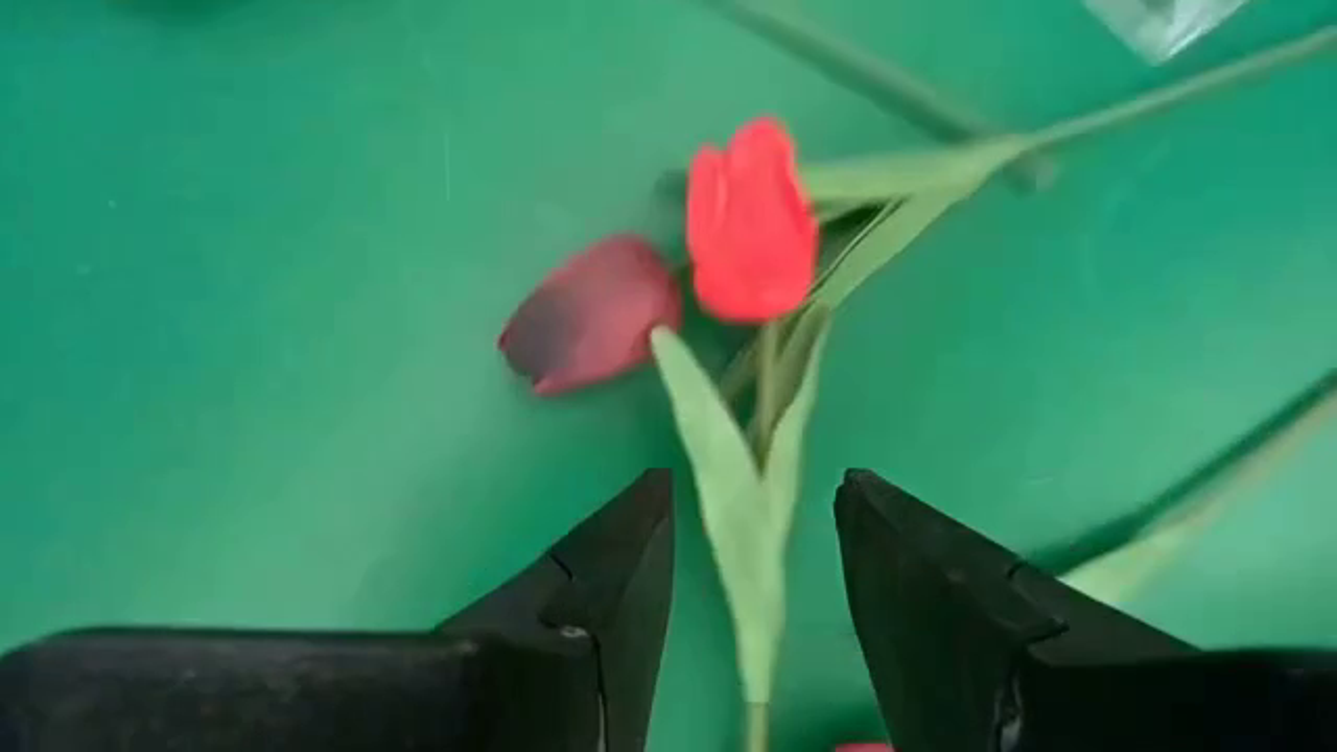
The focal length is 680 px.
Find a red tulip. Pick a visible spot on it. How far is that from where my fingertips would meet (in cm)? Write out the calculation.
Where the fingertips would meet: pixel (737, 501), depth: about 11.0 cm
Red tulip: pixel (573, 341), depth: about 16.4 cm
Ahead = object depth - fingertip depth = 16.4 - 11.0 = 5.4 cm
Right of the fingertips: about -3.5 cm
Down from the fingertips: about -2.9 cm
Straight-line distance = sqrt(ahead^2 + right^2 + down^2) = sqrt(5.4^2 + (-3.5)^2 + (-2.9)^2) = 7.1 cm
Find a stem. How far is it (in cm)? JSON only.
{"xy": [1066, 126], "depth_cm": 21.4}
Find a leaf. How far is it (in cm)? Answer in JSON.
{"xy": [949, 168], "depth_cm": 18.5}
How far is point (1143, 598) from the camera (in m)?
0.214
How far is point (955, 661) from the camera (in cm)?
6.5
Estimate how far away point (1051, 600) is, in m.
0.063
